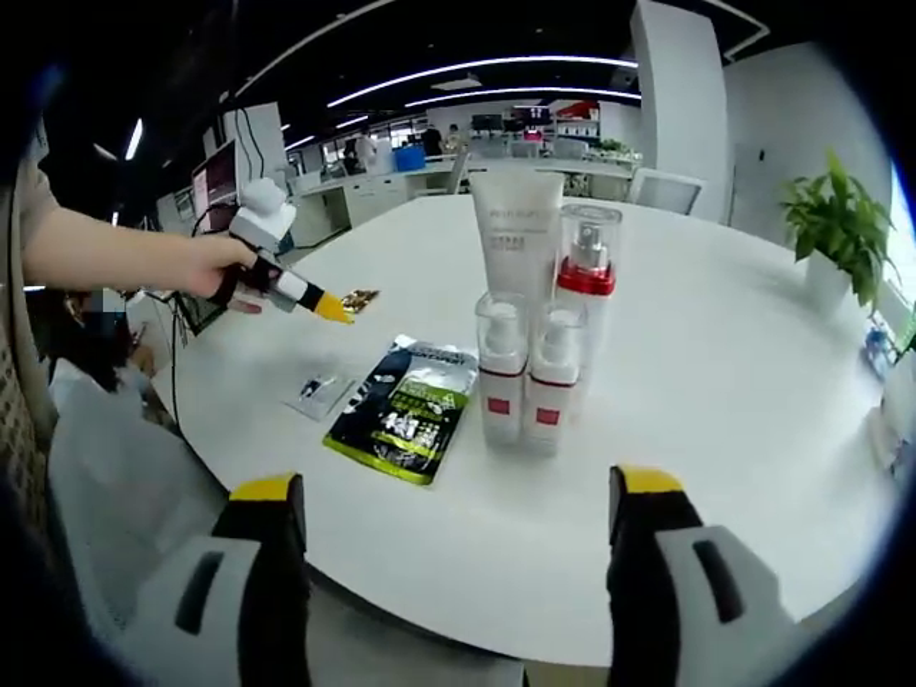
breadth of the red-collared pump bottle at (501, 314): 26 millimeters
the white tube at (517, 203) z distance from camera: 172 millimeters
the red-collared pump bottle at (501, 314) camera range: 161 millimeters
